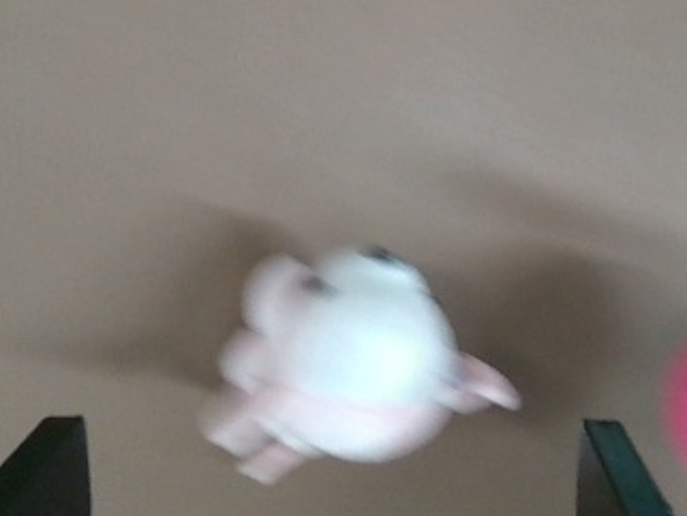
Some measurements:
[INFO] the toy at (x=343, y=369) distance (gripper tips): 10.0 inches
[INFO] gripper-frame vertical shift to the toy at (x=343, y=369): down 2.6 inches
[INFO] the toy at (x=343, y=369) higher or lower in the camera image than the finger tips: higher
